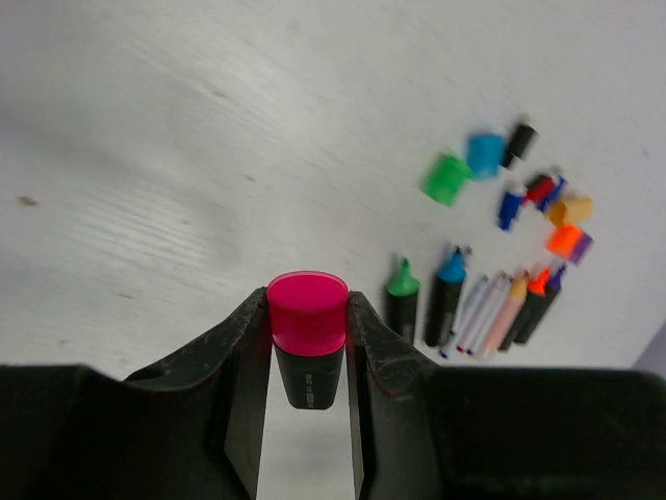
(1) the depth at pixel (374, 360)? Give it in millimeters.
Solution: About 83 millimeters from the camera.
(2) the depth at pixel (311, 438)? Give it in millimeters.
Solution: About 354 millimeters from the camera.
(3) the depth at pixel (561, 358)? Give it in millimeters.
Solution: About 530 millimeters from the camera.
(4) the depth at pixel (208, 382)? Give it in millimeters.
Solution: About 68 millimeters from the camera.
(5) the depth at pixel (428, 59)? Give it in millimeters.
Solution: About 253 millimeters from the camera.
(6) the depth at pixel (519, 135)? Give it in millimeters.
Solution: About 308 millimeters from the camera.
